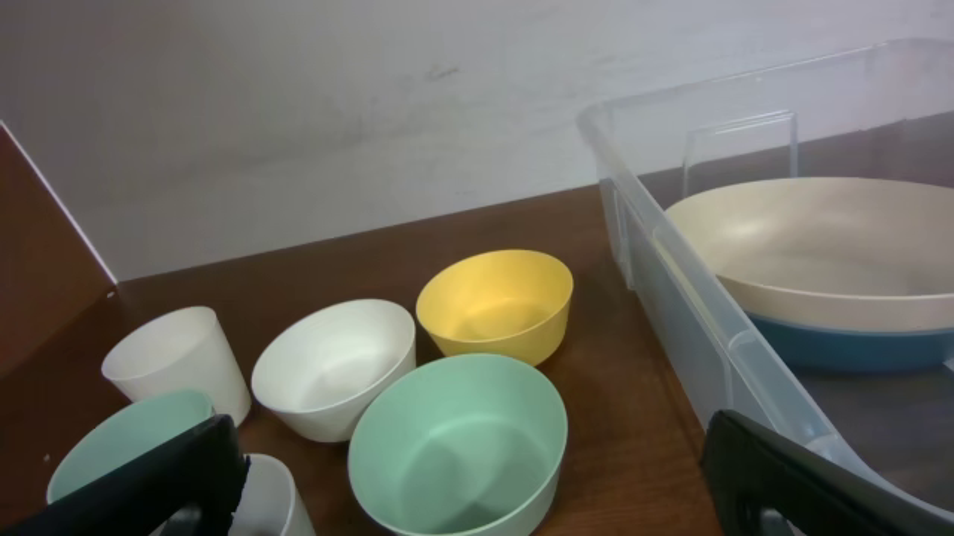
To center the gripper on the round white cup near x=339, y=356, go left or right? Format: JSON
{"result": "left"}
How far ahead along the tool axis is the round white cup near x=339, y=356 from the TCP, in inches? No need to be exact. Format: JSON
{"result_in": 10}
